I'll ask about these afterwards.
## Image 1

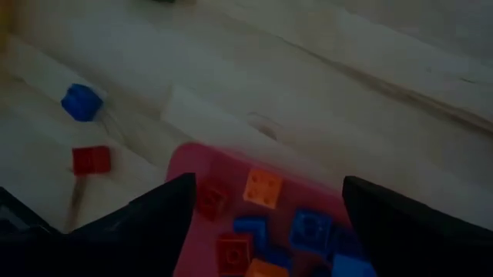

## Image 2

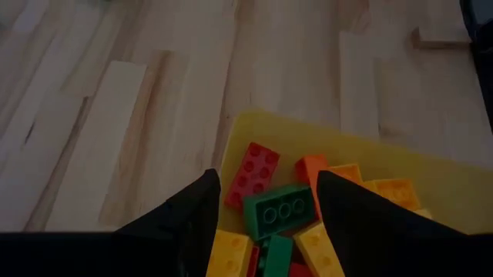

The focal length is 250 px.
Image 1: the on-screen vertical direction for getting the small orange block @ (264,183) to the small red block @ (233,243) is down
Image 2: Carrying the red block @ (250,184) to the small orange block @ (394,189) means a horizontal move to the right in the frame.
